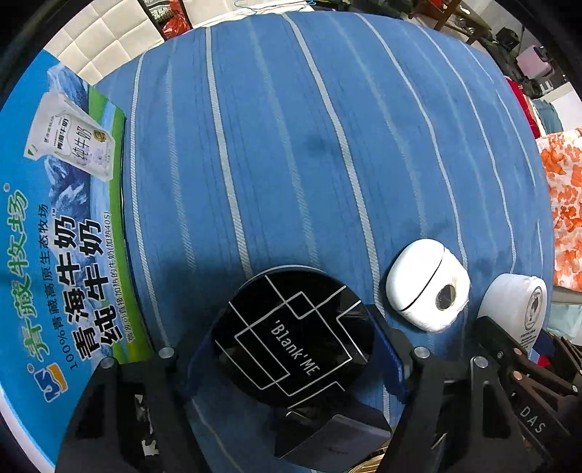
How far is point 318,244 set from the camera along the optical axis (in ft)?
0.38

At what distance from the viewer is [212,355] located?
88 mm

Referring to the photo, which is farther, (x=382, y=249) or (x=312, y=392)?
(x=382, y=249)

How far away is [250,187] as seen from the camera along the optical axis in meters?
0.12

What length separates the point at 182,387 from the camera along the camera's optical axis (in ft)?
0.19

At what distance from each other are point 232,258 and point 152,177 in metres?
0.07

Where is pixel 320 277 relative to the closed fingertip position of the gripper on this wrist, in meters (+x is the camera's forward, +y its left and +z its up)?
(-0.041, -0.011, 0.023)

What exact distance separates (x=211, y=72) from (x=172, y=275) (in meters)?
0.14

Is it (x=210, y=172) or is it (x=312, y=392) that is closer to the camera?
(x=312, y=392)

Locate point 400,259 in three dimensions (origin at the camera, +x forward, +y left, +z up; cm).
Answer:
(10.3, -5.4, -0.6)

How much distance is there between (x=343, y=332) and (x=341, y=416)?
0.192ft

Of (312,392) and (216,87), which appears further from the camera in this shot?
(216,87)

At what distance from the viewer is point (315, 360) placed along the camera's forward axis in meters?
0.09

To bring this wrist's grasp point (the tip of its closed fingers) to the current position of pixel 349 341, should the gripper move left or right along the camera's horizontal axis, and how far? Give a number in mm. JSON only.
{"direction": "right", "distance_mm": 25}

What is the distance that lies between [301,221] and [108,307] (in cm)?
11.7

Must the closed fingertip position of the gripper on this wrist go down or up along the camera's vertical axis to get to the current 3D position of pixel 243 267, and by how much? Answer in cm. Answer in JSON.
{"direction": "up", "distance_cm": 2.5}

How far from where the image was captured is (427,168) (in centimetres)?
11.3

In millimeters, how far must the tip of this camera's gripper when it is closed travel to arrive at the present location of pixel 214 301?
46

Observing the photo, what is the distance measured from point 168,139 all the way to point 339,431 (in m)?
0.20

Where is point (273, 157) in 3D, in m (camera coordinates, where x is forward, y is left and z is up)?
(0.114, 0.011, 0.049)

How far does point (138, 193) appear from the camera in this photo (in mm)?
115

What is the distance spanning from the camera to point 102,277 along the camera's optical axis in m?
0.09

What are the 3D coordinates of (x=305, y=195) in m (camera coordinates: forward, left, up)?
(0.115, -0.006, 0.027)

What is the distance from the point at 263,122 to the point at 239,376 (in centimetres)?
13.4

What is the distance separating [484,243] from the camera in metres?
0.11
